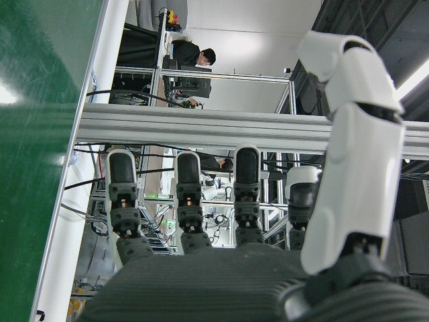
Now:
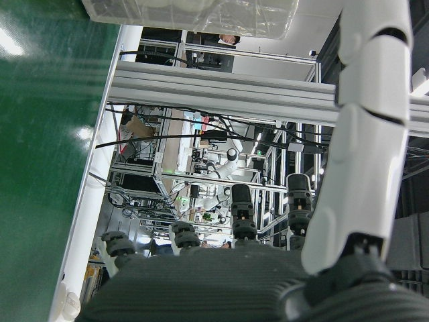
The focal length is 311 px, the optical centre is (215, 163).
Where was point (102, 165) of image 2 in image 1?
[81, 197]
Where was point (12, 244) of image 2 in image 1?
out of view
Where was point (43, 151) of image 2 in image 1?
[5, 215]
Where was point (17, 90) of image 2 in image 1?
out of view
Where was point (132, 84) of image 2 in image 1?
[101, 125]
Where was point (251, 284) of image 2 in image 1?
on the gripper
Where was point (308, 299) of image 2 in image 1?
on the gripper
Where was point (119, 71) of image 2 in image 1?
[89, 113]
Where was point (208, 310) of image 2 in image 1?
on the gripper
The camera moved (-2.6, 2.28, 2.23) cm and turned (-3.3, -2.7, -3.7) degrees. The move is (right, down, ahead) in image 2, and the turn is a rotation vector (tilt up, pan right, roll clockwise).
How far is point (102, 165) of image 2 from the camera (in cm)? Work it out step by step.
Match in image 1: (81, 197)
Lens distortion: small
With the camera's turn undone = (81, 197) rotated by (3.3, 2.7, 3.7) degrees = (97, 170)
Shift in x = 97 − 102 = -5 px, too small to triangulate
Depth ≈ 109.2 cm
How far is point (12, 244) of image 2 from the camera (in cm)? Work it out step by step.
Match in image 1: out of view, so can't triangulate
Depth ≈ 18.6 cm
